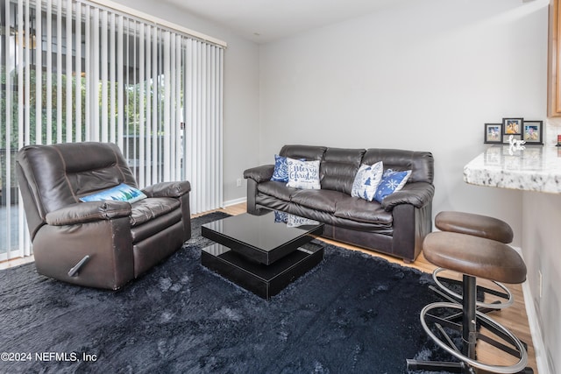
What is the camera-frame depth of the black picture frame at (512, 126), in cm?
281.6
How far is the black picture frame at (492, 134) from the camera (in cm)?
294.7
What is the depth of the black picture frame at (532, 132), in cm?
272.1
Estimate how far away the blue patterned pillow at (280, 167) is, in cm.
403.1
